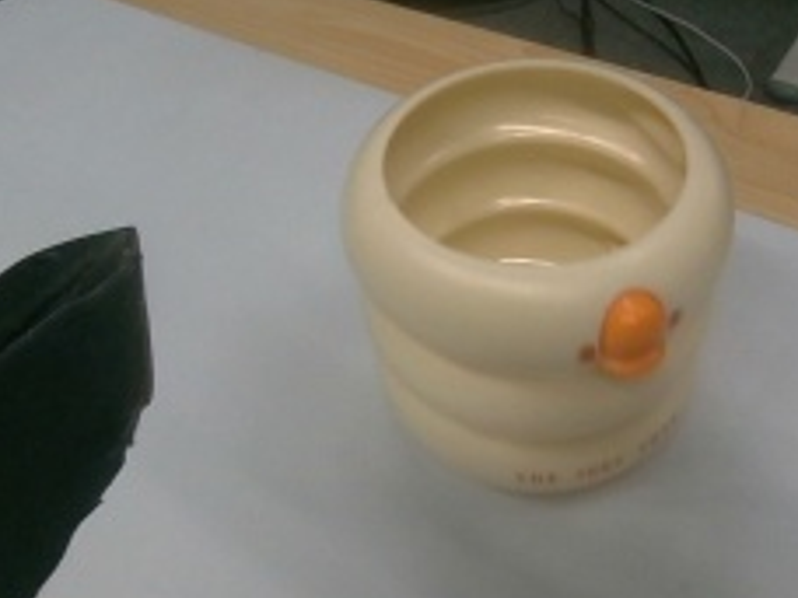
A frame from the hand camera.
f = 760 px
Suppose the cup and a cup placed at the exact middle of the image trade positions. Which way does the cup travel, left or right?
Right.

Sliding the camera sideways to get the cup out of the shot quickest, which way should it move, left or right?
Left.

